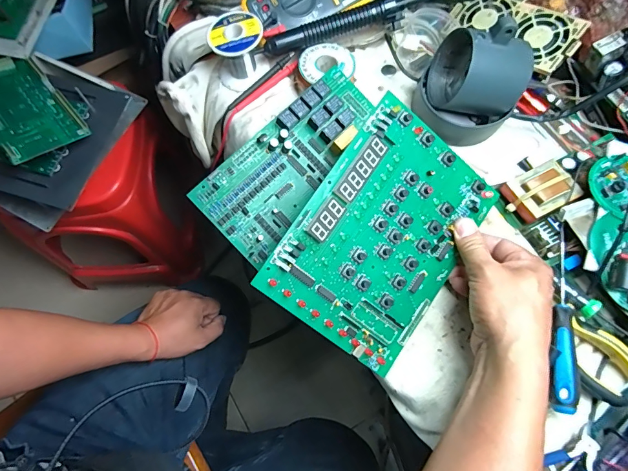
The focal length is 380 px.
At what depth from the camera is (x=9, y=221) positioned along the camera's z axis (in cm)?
65.1

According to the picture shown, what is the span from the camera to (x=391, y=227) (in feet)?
1.19

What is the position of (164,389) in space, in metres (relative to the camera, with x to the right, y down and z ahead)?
(-0.197, 0.202, 0.481)

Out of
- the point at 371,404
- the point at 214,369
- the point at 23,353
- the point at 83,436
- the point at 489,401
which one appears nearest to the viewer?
the point at 489,401

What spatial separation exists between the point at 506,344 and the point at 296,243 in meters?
0.18

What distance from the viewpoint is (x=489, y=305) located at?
1.081 ft

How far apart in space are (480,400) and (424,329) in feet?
0.31

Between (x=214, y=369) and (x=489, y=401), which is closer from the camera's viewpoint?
(x=489, y=401)

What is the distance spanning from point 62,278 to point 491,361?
1.10 meters

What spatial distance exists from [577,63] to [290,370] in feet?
2.74

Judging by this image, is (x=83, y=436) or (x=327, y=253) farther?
(x=83, y=436)

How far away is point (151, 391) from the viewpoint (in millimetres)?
473

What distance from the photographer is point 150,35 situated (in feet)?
1.79

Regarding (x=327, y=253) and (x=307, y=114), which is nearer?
(x=327, y=253)

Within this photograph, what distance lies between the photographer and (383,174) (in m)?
0.36

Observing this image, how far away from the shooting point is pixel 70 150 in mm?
581

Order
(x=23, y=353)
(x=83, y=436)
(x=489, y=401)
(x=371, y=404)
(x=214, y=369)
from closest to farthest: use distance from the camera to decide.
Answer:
(x=489, y=401) → (x=23, y=353) → (x=83, y=436) → (x=214, y=369) → (x=371, y=404)

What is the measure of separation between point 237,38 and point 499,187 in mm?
337

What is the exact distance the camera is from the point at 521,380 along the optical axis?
0.29 meters

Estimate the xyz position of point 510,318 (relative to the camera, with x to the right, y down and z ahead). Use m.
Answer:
(0.152, 0.065, 0.317)

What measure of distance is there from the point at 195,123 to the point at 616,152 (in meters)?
0.47

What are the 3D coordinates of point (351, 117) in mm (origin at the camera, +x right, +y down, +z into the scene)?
(39, -130, 422)

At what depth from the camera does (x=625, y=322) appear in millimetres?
387
